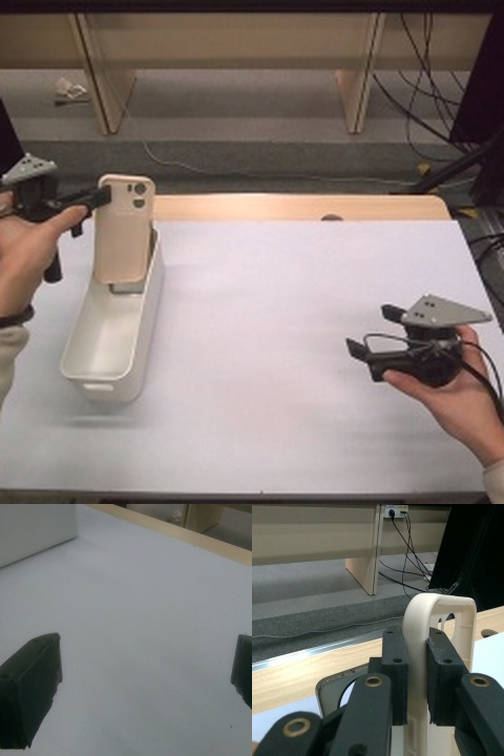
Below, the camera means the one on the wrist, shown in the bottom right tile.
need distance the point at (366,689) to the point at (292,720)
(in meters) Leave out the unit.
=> 0.021
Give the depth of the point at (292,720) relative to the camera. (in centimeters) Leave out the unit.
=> 6.0
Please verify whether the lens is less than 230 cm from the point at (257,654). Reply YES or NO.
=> YES
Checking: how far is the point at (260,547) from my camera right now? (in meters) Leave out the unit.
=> 1.399
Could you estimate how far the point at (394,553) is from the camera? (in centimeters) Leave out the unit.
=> 172.2
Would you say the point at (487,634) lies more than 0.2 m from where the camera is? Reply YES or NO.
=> YES
